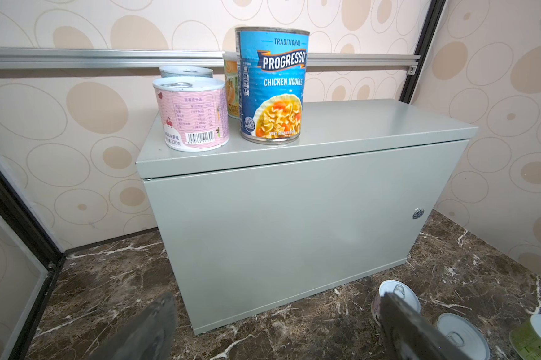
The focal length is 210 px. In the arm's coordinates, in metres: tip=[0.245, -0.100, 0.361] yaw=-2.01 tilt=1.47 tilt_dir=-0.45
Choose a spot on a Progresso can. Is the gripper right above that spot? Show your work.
Progresso can: at (272, 49)
Going straight down, the gripper lands: below the image
Error right in the image: about -0.007 m
Error up in the image: about 0.192 m
Image right, in the arm's axes = (cos(yaw), sin(yaw)) = (cos(-2.01), sin(-2.01)) = (-0.425, -0.905)
Image up, in the arm's axes = (-sin(yaw), cos(yaw)) = (0.905, -0.425)
Move = error right * image right + error up * image up = -0.007 * (-0.425, -0.905) + 0.192 * (0.905, -0.425) = (0.177, -0.075) m
New position = tip + move = (0.245, -0.100) + (0.177, -0.075) = (0.422, -0.175) m
Length of the move = sqrt(0.177^2 + (-0.075)^2) = 0.192 m
Lined up (within 0.02 m)? 0.192 >= 0.02, so no
